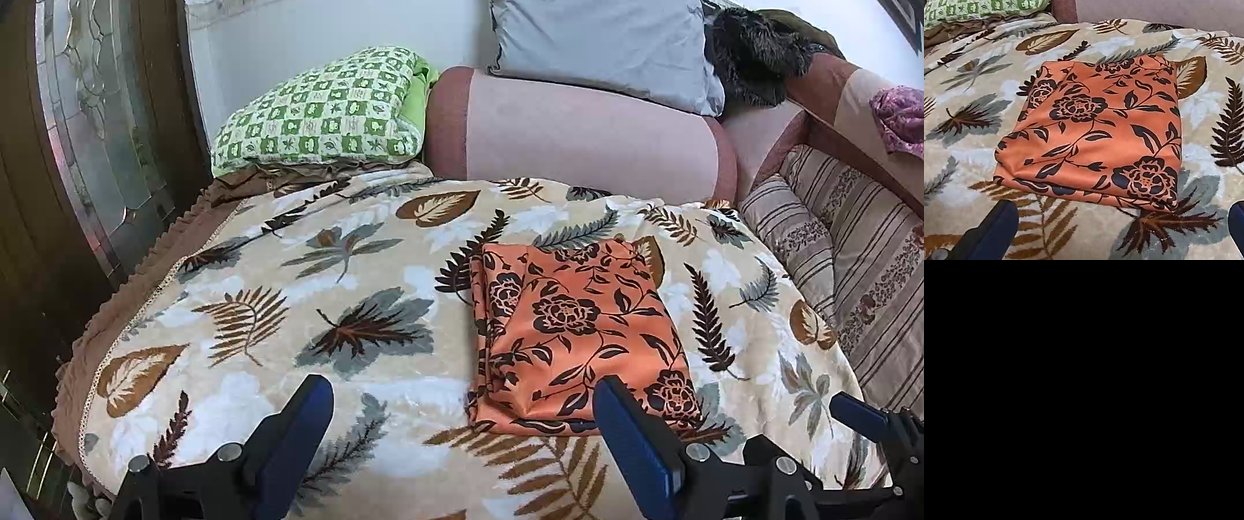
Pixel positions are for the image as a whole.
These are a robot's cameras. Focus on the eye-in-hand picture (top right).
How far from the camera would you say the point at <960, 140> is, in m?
0.477 meters
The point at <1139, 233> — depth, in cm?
29.1 centimeters
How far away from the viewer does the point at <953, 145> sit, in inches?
18.4 inches
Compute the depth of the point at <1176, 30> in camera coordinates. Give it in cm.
63.3 centimeters
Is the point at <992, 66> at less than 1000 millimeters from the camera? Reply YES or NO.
YES
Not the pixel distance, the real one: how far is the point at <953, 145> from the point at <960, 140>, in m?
0.018 meters
